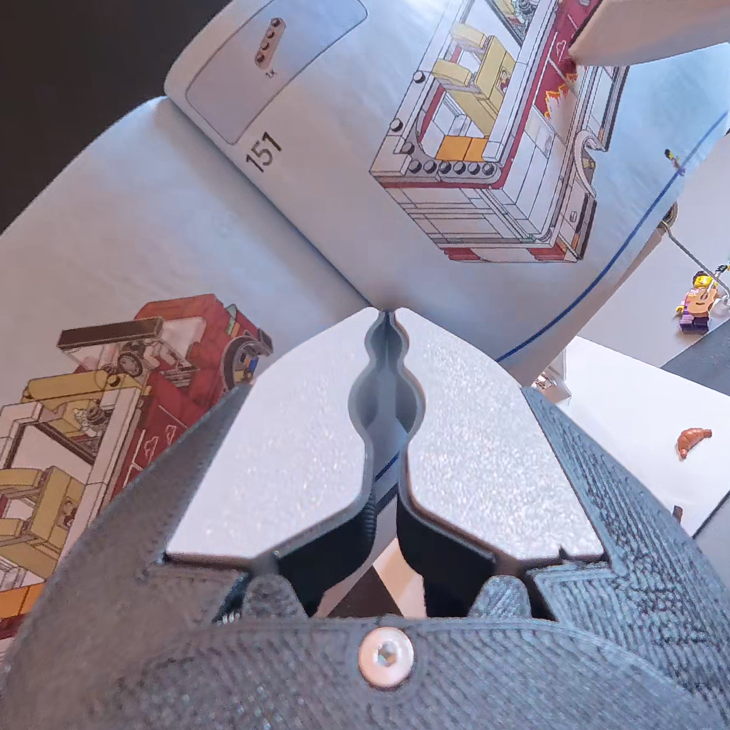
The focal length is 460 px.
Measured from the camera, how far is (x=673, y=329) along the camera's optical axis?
0.297m

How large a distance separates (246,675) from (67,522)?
121 millimetres

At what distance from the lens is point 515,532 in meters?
0.067

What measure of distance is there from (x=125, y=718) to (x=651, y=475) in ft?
0.913

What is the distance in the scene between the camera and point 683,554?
63mm

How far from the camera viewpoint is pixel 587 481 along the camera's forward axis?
0.074 m

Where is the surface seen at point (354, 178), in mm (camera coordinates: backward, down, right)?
(-124, -52, -2)

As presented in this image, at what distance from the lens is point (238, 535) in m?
0.069

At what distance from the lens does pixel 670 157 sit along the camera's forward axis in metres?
0.142

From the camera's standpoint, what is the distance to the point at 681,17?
4.16 inches

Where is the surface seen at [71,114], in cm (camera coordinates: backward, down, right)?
(-12.4, -6.7, -7.8)

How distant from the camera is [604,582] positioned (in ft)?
0.199

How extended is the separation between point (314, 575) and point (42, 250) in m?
0.118

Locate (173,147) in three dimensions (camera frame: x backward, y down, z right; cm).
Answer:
(-12.5, -6.0, -5.1)

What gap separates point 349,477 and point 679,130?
0.160 metres

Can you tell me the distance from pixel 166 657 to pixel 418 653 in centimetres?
2.8

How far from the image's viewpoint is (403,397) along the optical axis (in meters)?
0.102
